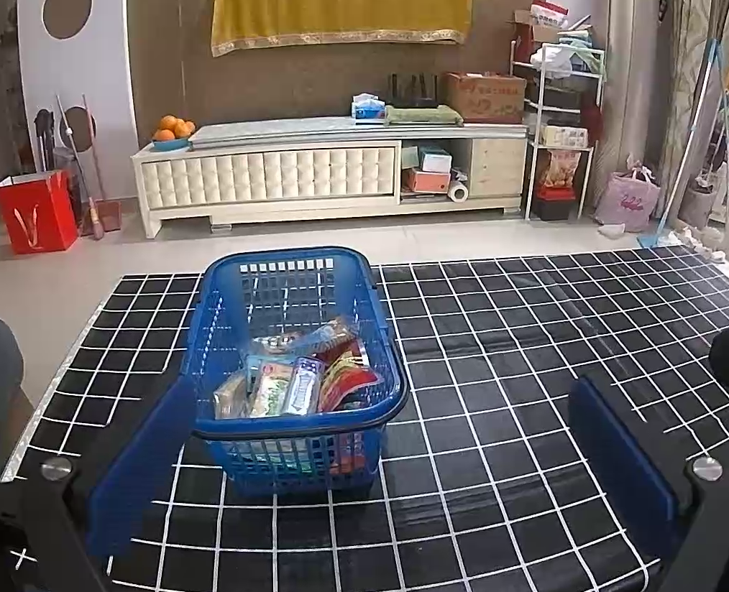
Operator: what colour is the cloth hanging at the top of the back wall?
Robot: golden yellow
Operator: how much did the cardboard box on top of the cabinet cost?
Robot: can't tell from the photo
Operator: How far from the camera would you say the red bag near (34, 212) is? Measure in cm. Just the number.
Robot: 156.2
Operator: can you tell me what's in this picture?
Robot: a blue plastic basket with packaged items in it sits on a black and white grid cloth, with a low pale cabinet and a metal shelf rack behind it and gripper fingers on either side.
